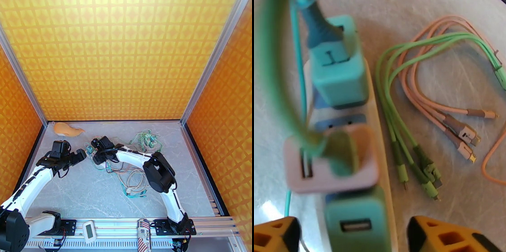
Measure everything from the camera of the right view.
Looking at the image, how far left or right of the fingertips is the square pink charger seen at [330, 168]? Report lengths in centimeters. left 1.1 cm
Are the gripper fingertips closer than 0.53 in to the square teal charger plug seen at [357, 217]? no
